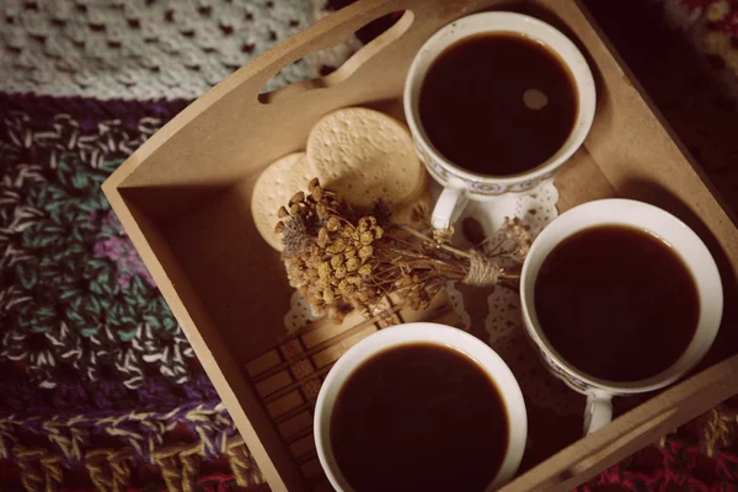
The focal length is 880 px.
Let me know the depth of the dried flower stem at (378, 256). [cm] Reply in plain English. The dried flower stem at (378, 256) lies at roughly 39.9 cm from the camera.
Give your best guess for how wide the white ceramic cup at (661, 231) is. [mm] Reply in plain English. The real width of the white ceramic cup at (661, 231) is roughly 91 mm.
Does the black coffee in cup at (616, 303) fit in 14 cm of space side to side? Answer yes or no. Yes.
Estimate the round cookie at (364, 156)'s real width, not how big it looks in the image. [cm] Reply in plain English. Side to side, the width of the round cookie at (364, 156) is about 6.1 cm.
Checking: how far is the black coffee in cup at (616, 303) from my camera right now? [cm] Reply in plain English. The black coffee in cup at (616, 303) has a depth from the camera of 40.4 cm.
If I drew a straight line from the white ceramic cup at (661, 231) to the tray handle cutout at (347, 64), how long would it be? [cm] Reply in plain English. The straight-line distance between the white ceramic cup at (661, 231) and the tray handle cutout at (347, 64) is 17.0 cm.
